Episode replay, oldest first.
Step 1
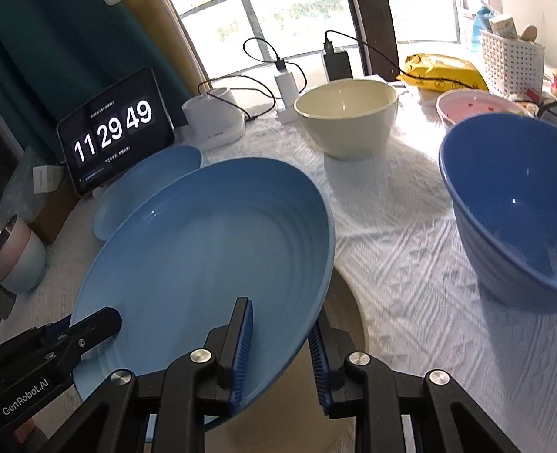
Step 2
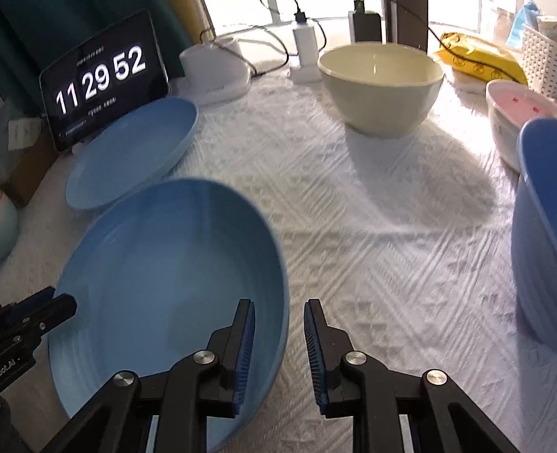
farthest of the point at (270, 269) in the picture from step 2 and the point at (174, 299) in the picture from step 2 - the point at (174, 299) in the picture from step 2
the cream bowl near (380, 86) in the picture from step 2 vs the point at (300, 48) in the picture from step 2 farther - the point at (300, 48) in the picture from step 2
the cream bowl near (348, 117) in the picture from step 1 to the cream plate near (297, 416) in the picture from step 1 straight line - 0.24 m
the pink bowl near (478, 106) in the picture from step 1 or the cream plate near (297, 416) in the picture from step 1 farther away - the pink bowl
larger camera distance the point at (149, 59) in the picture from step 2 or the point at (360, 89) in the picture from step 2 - the point at (149, 59) in the picture from step 2
